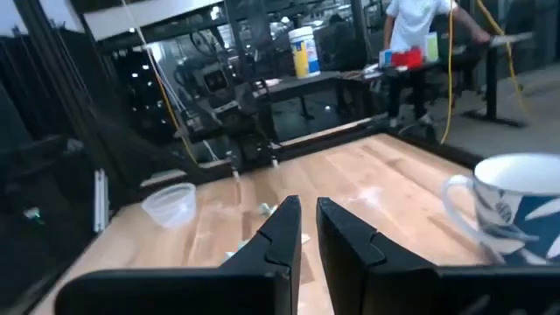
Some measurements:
In image terms, is the blue-and-white patterned mug left of the end effector? Reply YES or NO.
NO
Tell me how much farther the gripper must advance to line up with the blue-and-white patterned mug. A rough figure will do. Reply in plain English.
I'd say 131 mm.
